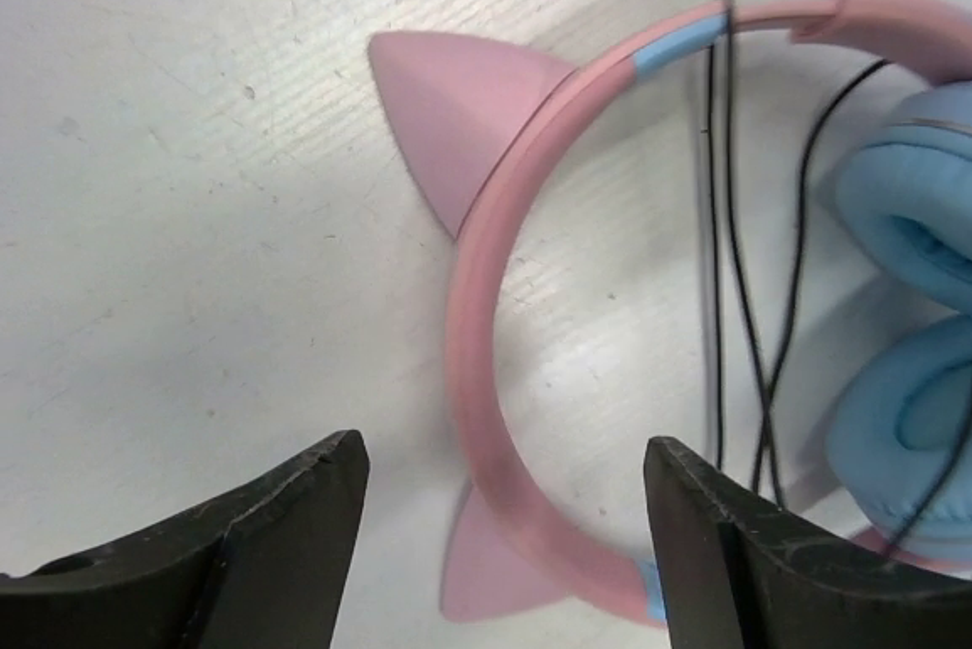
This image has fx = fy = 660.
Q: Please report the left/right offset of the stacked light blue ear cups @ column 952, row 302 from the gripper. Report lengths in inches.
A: 4.9 in right
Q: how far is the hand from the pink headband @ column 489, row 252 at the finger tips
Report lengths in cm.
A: 5.1 cm
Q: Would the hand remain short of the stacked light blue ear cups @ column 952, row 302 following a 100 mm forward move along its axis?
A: Nope
